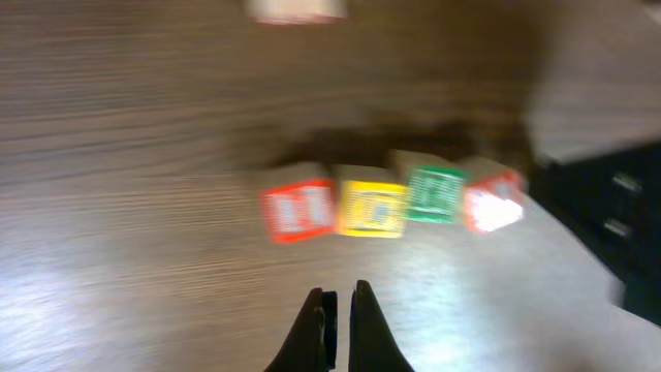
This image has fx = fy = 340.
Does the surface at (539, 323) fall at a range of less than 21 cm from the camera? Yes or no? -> No.
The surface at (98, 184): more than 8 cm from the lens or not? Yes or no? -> Yes.
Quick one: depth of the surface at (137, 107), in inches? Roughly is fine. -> 6 in.
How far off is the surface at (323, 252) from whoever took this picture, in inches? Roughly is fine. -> 8 in.
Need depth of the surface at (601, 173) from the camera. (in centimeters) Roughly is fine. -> 17 cm.
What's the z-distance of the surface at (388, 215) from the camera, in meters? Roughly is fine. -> 0.17 m.
